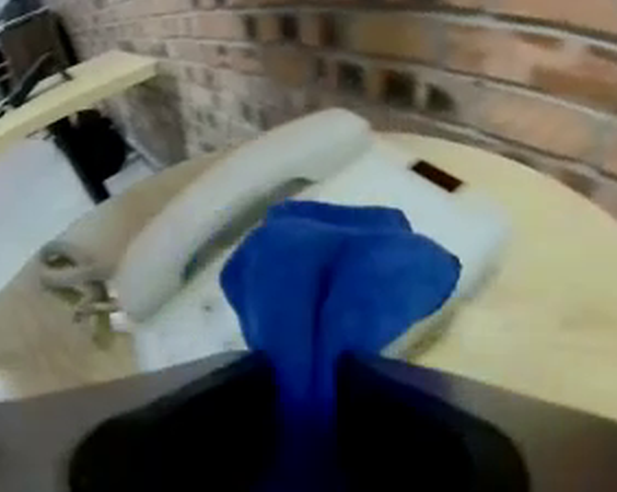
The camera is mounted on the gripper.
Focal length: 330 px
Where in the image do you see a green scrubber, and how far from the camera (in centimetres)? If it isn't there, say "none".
none
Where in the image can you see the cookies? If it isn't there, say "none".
none
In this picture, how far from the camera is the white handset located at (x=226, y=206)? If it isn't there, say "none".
19.4 centimetres
